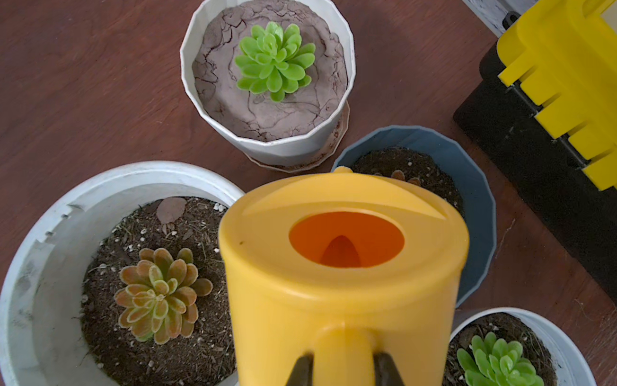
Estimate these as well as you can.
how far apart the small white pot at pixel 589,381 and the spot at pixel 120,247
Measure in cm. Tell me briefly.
36.7 cm
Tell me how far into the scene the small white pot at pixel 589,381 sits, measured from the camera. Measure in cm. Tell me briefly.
21.4 cm or so.
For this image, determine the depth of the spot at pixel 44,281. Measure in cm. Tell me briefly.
It's roughly 23.0 cm from the lens.
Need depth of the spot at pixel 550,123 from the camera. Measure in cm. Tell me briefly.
Roughly 23.7 cm.
